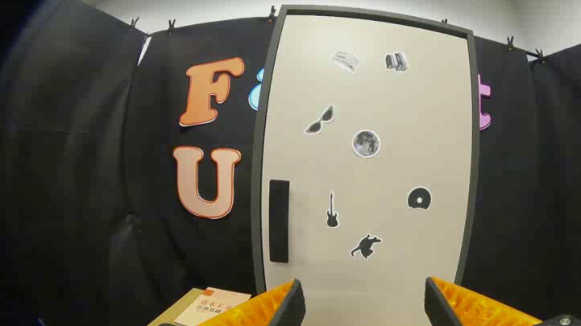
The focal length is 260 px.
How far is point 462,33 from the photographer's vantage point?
352 millimetres

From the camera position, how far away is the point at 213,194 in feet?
3.311

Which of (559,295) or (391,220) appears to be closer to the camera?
(391,220)

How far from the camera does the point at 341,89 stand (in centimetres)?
38.4

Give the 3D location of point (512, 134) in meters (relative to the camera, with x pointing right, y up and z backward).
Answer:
(0.990, 0.172, -0.882)

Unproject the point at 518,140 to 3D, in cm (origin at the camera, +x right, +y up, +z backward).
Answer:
(100.3, 13.5, -85.7)

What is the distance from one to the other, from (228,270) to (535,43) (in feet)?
6.475

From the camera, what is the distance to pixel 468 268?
0.918 meters

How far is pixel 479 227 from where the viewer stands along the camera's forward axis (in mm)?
916

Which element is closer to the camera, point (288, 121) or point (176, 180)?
point (288, 121)

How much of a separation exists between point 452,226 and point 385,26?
0.403 meters

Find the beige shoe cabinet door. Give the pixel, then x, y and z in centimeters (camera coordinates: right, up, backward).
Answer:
[366,187], at (11.0, -4.2, -37.3)

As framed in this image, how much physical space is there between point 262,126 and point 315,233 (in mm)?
199

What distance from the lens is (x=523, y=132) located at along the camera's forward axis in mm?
838

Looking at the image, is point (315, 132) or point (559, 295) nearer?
point (315, 132)

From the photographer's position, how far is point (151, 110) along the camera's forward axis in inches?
42.24

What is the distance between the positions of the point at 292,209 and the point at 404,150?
0.195 metres

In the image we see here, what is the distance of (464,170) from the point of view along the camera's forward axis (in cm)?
35.4
